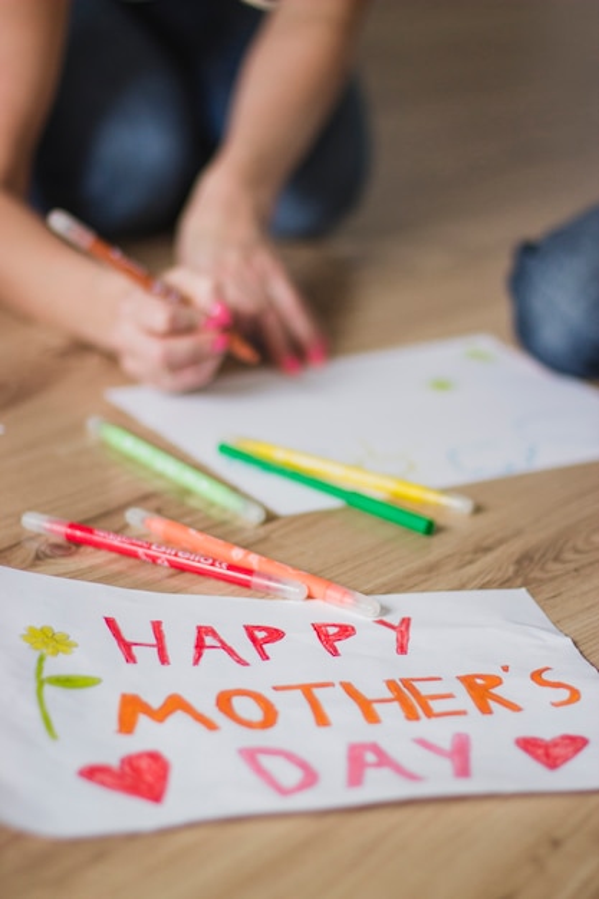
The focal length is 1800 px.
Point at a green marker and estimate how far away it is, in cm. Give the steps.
Position in the image: (336, 490)
Edge pixels: (219, 447), (434, 527)
Span in pixels = sqrt((434 - 219)^2 + (527 - 447)^2) = 229 px
Real span: about 12.7 cm
Depth = focal length * real span / span in pixels = 1800 * 12.7 / 229 = 99.8 cm
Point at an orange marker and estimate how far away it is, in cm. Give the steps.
Position in the image: (249, 560)
Edge pixels: (125, 514), (378, 609)
Span in pixels = sqrt((378 - 125)^2 + (609 - 514)^2) = 270 px
Real span: about 14.0 cm
Depth = focal length * real span / span in pixels = 1800 * 14.0 / 270 = 93.3 cm
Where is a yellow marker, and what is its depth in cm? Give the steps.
Position in the image: (355, 474)
Edge pixels: (234, 443), (473, 509)
Span in pixels = sqrt((473 - 234)^2 + (509 - 443)^2) = 248 px
Real span: about 14.1 cm
Depth = focal length * real span / span in pixels = 1800 * 14.1 / 248 = 102.3 cm
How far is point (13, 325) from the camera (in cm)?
125.3
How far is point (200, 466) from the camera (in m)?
1.04
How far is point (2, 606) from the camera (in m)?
0.88
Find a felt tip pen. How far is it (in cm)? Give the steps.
Position in the image: (165, 555)
Edge pixels: (22, 517), (306, 595)
Span in pixels = sqrt((306 - 22)^2 + (595 - 517)^2) = 295 px
Real span: about 15.2 cm
Depth = focal length * real span / span in pixels = 1800 * 15.2 / 295 = 92.7 cm
